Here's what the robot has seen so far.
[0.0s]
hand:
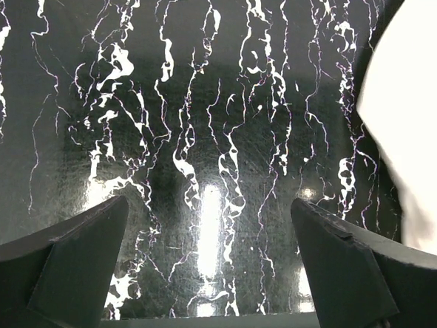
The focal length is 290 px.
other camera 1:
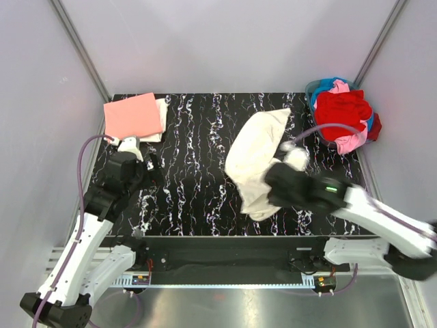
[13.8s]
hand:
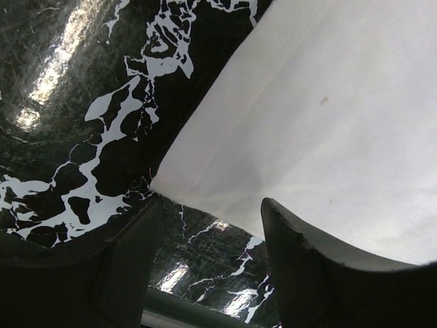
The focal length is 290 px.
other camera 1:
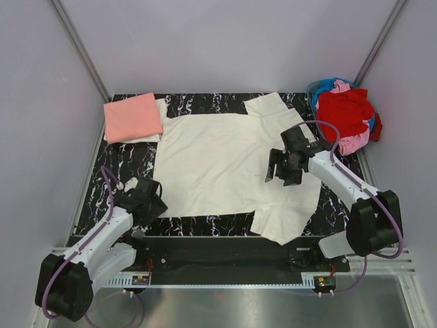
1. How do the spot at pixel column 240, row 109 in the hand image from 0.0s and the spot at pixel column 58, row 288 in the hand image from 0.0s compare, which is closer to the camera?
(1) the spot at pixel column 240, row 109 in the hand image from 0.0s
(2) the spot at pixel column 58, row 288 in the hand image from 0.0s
(2)
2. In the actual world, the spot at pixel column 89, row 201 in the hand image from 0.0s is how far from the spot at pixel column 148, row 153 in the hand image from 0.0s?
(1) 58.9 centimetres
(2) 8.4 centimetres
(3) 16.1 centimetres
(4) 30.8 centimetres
(2)
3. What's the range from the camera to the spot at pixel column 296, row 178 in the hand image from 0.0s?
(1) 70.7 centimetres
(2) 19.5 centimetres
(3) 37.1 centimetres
(3)
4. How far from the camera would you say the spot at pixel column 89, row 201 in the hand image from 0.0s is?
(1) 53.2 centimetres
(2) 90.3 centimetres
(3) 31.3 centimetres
(3)
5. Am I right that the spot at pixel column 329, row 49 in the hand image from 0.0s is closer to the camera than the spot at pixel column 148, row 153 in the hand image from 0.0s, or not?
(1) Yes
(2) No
(2)
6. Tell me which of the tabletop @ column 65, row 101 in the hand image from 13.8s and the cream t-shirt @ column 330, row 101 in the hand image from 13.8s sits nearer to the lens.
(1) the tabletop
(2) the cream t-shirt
(1)
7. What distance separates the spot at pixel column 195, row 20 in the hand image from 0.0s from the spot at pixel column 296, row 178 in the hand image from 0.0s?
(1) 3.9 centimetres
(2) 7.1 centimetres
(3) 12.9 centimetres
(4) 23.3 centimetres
(4)
